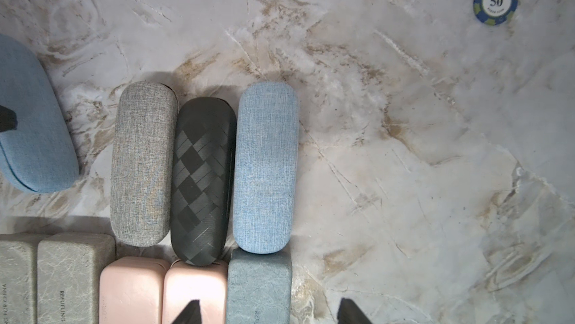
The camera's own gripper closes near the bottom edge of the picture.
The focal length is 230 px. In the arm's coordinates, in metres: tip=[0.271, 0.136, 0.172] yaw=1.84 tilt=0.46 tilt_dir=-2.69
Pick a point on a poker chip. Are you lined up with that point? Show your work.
Poker chip: at (496, 3)
Spot straight below the gripper: (284, 236)
Gap right in the picture ≈ 0.209 m
Gap up in the picture ≈ 0.218 m
Picture right, in the arm's axes = (cos(yaw), sin(yaw)) = (cos(1.84), sin(1.84)) = (-0.266, 0.964)
Picture up, in the arm's axes = (-sin(yaw), cos(yaw)) = (-0.964, -0.266)
Move = gap right × picture right + gap up × picture up = 0.209 × (-0.266, 0.964) + 0.218 × (-0.964, -0.266) = (-0.266, 0.143) m
Target = tip + move = (0.271, 0.136) + (-0.266, 0.143) = (0.005, 0.279) m
Distance to move = √((-0.266)² + 0.143²) = 0.302 m
Lined up (within 0.02 m)? 0.302 ≥ 0.02, so no
